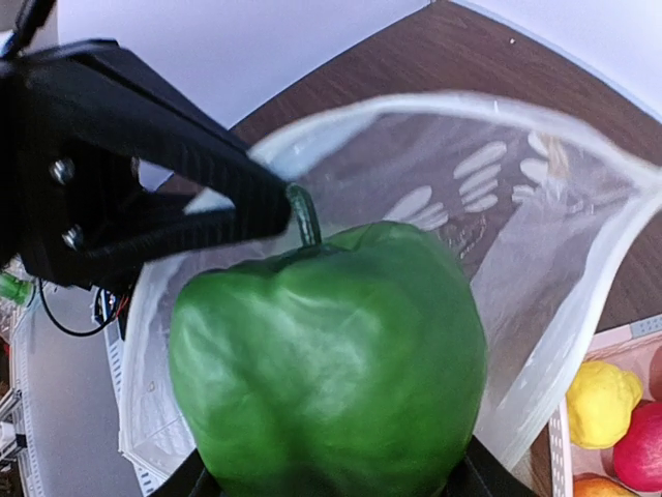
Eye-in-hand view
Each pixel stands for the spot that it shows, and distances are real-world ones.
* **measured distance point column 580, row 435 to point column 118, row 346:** 58 centimetres
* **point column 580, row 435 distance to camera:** 19 centimetres
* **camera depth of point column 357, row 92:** 49 centimetres
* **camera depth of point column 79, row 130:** 6 centimetres
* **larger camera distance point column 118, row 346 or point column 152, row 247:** Point column 118, row 346
